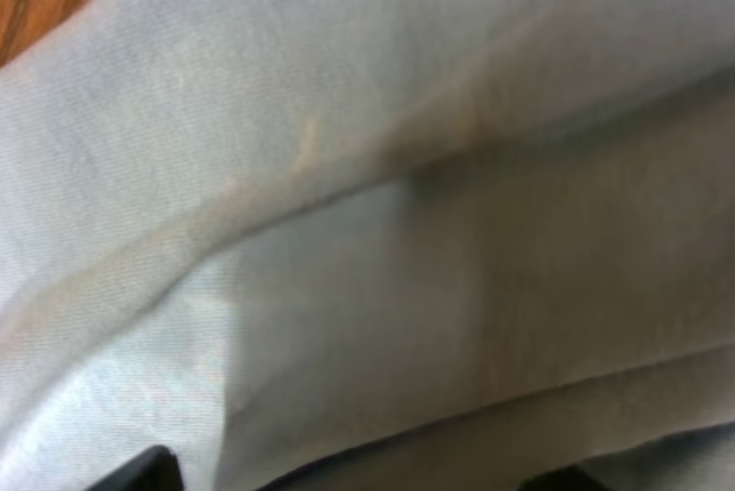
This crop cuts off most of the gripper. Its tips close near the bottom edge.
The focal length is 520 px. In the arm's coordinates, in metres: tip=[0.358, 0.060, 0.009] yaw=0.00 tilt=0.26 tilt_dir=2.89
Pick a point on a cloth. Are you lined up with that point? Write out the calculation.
Cloth: pixel (446, 234)
Spot straight below the gripper: (362, 437)
Offset right in the picture ≈ 0.014 m
Offset up in the picture ≈ 0.043 m
Picture right, in the arm's axes = (cos(yaw), sin(yaw)) = (cos(0.00), sin(0.00)) = (1.000, 0.000)
Picture up, in the arm's axes = (-sin(yaw), cos(yaw)) = (0.000, 1.000)
Move = offset right * picture right + offset up * picture up = 0.014 * (1.000, 0.000) + 0.043 * (0.000, 1.000) = (0.014, 0.043) m
Goal = tip + move = (0.358, 0.060) + (0.014, 0.043) = (0.372, 0.103) m
Length of the move = sqrt(0.014^2 + 0.043^2) = 0.045 m
Lined up (within 0.02 m)? 0.045 >= 0.02, so no
